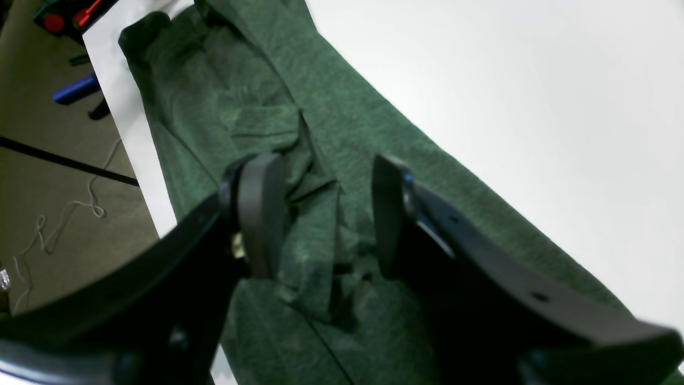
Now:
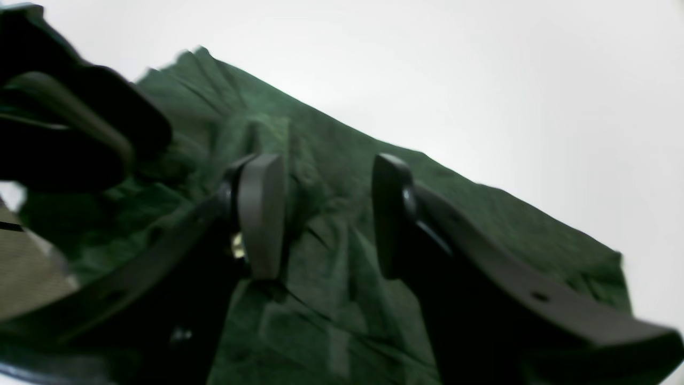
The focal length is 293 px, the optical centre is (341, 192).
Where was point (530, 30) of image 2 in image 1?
out of view
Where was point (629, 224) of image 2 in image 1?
out of view
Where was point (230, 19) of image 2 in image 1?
[451, 84]
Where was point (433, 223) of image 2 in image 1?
on the gripper
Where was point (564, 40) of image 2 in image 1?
out of view
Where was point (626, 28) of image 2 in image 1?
out of view
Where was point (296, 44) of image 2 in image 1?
[546, 142]
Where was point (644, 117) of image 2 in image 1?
out of view
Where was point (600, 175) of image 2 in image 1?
out of view
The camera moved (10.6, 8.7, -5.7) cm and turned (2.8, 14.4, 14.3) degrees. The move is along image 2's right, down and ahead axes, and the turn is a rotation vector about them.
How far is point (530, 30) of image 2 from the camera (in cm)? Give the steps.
Same point in image 1: out of view, so can't triangulate
Depth by eye ≈ 24.7 cm
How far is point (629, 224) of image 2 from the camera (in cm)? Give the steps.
Same point in image 1: out of view, so can't triangulate
Depth by eye ≈ 20.8 cm
